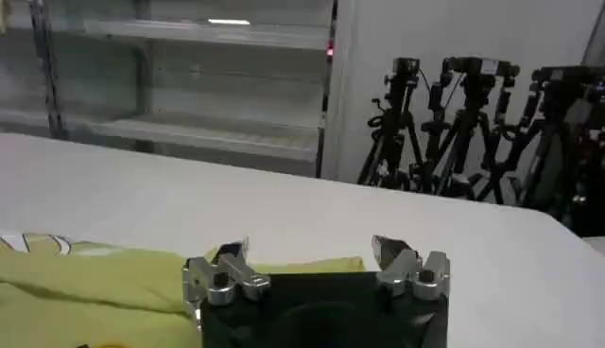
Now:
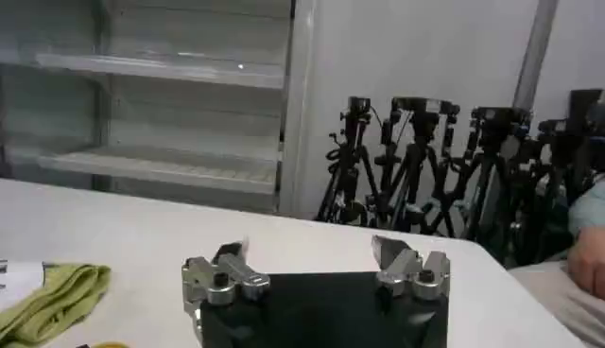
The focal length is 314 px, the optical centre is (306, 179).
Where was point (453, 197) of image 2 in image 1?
[504, 167]
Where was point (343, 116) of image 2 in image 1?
[388, 80]
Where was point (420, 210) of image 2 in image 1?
[466, 181]
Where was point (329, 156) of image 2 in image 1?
[371, 123]
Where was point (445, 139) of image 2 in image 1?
[500, 104]
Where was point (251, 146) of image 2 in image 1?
[290, 112]
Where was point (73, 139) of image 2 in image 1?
[119, 106]
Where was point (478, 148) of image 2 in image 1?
[538, 114]
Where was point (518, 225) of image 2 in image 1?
[582, 199]
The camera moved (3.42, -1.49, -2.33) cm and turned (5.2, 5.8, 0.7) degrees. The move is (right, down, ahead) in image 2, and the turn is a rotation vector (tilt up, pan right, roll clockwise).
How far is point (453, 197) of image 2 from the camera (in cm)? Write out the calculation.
In image 1: (504, 167)
Lens distortion: small
Without the rotation = (504, 167) rotated by (-5.2, -5.8, -0.7) degrees = (462, 193)
Disparity in x = 462 - 453 = 9 px, too small to triangulate
Estimated depth ≈ 133.2 cm
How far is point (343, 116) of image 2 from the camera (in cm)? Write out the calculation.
In image 1: (388, 80)
Lens distortion: small
Without the rotation = (388, 80) rotated by (-5.2, -5.8, -0.7) degrees = (352, 111)
Disparity in x = 352 - 343 = 9 px, too small to triangulate
Estimated depth ≈ 119.9 cm
